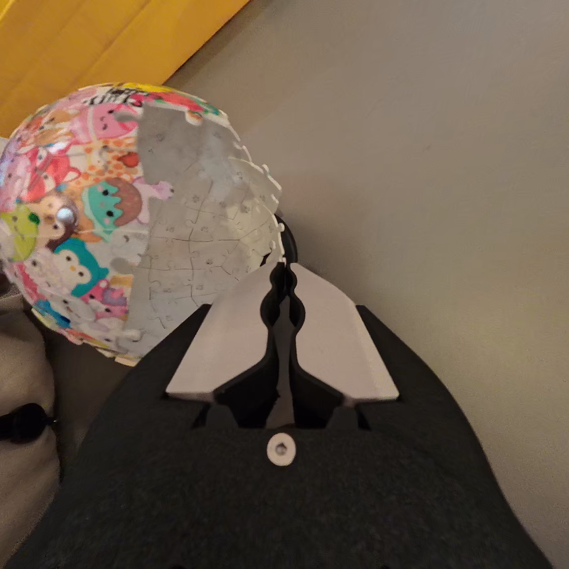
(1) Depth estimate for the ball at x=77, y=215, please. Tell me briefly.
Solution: About 65 millimeters.
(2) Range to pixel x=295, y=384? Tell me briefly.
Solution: Around 74 millimeters.
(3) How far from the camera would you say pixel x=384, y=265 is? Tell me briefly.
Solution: 154 millimeters or so.
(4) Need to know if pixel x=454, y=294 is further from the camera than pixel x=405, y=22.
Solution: No
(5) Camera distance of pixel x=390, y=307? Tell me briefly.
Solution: 150 millimeters.
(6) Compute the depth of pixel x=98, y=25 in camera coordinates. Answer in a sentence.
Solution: The camera is 194 millimeters from pixel x=98, y=25.
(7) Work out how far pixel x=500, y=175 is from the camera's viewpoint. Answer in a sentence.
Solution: Its depth is about 137 millimeters.
